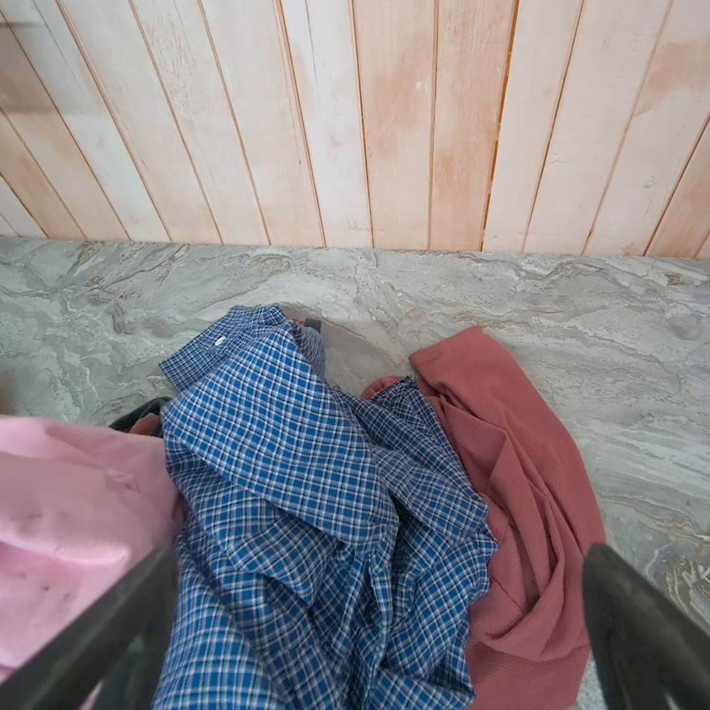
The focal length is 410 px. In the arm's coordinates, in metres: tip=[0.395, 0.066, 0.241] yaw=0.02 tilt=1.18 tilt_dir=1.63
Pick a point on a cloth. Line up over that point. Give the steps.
Cloth: pixel (334, 544)
Going straight down, the gripper lands at: (403, 652)
Gap right in the image ≈ -0.033 m
Gap up in the image ≈ 0.040 m
Image right, in the arm's axes = (cos(yaw), sin(yaw)) = (cos(0.02), sin(0.02)) = (1.000, 0.020)
Image up, in the arm's axes = (-sin(yaw), cos(yaw)) = (-0.020, 1.000)
Move = gap right × image right + gap up × image up = -0.033 × (1.000, 0.020) + 0.040 × (-0.020, 1.000) = (-0.034, 0.039) m
Target = tip + move = (0.395, 0.066) + (-0.034, 0.039) = (0.361, 0.105) m
Length of the move = √((-0.034)² + 0.039²) = 0.052 m
Lined up before moving (within 0.02 m)? 0.052 ≥ 0.02, so no
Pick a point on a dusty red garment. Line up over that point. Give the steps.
Dusty red garment: pixel (511, 440)
Going straight down, the gripper lands at: (403, 652)
Gap right in the image ≈ 0.084 m
Gap up in the image ≈ 0.119 m
Image right, in the arm's axes = (cos(yaw), sin(yaw)) = (cos(0.02), sin(0.02)) = (1.000, 0.020)
Image up, in the arm's axes = (-sin(yaw), cos(yaw)) = (-0.020, 1.000)
Move = gap right × image right + gap up × image up = 0.084 × (1.000, 0.020) + 0.119 × (-0.020, 1.000) = (0.082, 0.121) m
Target = tip + move = (0.395, 0.066) + (0.082, 0.121) = (0.477, 0.187) m
Length of the move = √(0.082² + 0.121²) = 0.146 m
Lined up before moving (within 0.02 m)? 0.146 ≥ 0.02, so no
